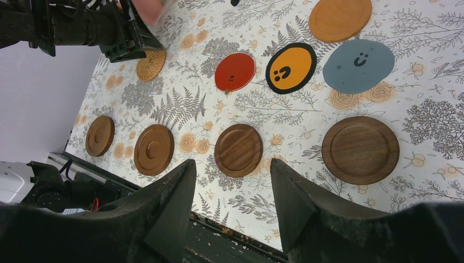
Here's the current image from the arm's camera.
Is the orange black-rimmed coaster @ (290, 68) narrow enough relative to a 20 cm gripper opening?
yes
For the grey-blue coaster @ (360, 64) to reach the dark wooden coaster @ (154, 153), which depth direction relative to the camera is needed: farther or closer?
farther
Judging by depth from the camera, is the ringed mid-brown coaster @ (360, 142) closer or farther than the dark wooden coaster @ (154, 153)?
closer
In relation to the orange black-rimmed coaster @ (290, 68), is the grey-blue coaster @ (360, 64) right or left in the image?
right
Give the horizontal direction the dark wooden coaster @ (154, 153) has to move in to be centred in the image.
right
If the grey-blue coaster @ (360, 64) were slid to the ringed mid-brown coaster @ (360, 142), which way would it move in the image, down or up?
down
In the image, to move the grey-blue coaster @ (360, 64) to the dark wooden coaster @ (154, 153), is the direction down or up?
down
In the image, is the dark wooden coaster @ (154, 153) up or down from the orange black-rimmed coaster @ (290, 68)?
down
